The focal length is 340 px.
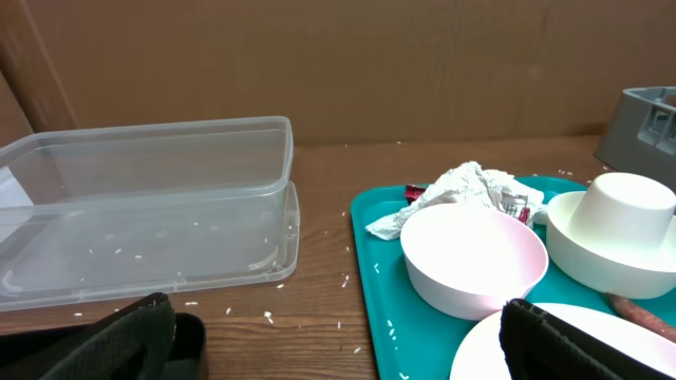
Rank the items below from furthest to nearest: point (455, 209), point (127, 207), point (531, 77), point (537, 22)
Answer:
1. point (531, 77)
2. point (537, 22)
3. point (455, 209)
4. point (127, 207)

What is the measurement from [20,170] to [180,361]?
31.3cm

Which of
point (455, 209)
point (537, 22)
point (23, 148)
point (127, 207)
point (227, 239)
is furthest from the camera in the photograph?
point (537, 22)

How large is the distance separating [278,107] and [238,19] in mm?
140

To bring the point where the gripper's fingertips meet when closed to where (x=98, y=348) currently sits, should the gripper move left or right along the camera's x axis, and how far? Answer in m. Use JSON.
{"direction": "left", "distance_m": 0.046}

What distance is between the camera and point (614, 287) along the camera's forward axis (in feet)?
0.935

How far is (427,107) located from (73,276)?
52.3 centimetres

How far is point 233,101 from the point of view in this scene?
561 millimetres

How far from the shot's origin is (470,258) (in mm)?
319

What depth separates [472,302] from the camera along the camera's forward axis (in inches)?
10.17

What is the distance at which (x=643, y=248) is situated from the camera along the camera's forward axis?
0.911ft

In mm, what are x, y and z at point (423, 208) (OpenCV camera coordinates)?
(88, 18, 362)

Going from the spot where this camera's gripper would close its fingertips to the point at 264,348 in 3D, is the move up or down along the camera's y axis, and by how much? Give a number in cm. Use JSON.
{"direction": "down", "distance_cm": 9.1}

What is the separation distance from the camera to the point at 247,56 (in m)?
0.526

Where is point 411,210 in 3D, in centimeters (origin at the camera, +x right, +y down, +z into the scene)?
(7.7, 2.1, 36.8)

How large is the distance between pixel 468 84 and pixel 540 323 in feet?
1.806

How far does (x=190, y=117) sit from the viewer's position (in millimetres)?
573

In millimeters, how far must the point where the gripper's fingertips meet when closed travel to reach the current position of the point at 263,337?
212

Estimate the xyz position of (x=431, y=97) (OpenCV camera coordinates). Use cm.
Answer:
(15.3, -15.6, 57.1)

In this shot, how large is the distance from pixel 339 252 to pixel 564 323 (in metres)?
0.296

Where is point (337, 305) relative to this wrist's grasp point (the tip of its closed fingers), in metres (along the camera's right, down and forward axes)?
(-0.001, 0.068, 0.209)

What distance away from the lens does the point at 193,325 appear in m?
0.243

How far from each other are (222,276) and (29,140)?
29.4 cm

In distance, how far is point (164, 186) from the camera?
46.4 centimetres

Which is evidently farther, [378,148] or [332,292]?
[378,148]

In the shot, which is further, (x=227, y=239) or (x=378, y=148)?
(x=378, y=148)

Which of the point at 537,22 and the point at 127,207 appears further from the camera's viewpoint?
the point at 537,22
